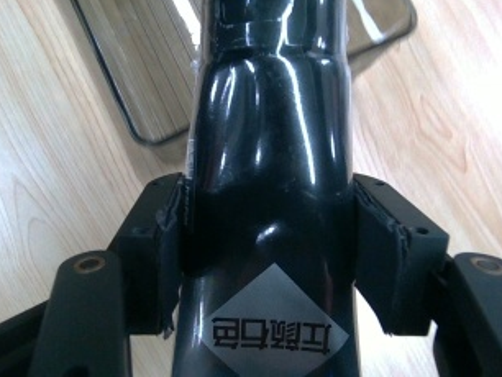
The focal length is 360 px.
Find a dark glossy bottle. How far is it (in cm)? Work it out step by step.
Pixel: (264, 325)
Opposite edges: (187, 180), (348, 180)
Size in the image = 348 - 187 = 161 px
Actual size ≈ 3.9 cm
Depth = focal length · actual size / size in the image = 360 · 3.9 / 161 = 8.7 cm
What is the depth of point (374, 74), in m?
0.255
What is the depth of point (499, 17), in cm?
26.1
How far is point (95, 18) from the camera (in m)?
0.253
